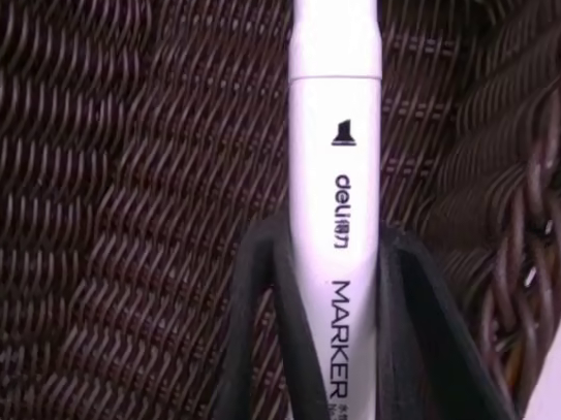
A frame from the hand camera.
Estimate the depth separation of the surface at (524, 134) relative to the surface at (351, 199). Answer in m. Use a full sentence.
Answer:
Relative to the surface at (351, 199), the surface at (524, 134) is further back by 0.038 m.
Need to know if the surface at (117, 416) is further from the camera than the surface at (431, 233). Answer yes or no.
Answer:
Yes
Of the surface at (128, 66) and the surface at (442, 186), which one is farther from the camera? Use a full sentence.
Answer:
Between the surface at (442, 186) and the surface at (128, 66), the more distant from the lens is the surface at (128, 66).
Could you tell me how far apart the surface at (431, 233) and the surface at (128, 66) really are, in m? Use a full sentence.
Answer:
As the crow flies, the surface at (431, 233) to the surface at (128, 66) is 0.138 m.
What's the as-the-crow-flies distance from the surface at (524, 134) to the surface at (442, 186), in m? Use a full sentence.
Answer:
The segment joining the surface at (524, 134) and the surface at (442, 186) has a length of 0.068 m.
